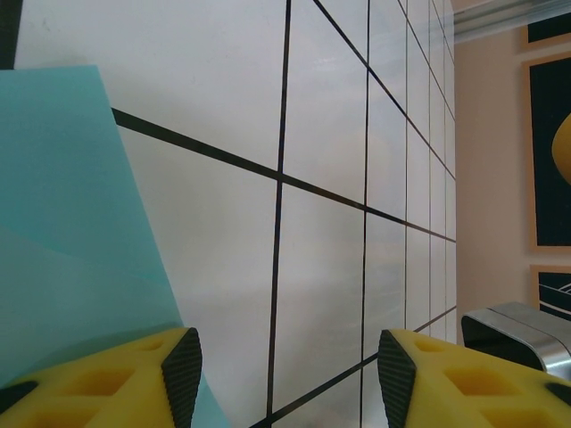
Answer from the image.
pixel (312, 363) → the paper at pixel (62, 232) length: 0.13 m
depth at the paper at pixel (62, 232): 0.08 m
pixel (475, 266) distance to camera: 0.59 m
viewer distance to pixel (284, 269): 0.15 m
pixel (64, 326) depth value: 0.08 m
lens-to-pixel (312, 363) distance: 0.17 m
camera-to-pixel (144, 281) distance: 0.10 m
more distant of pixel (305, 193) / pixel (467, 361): pixel (305, 193)
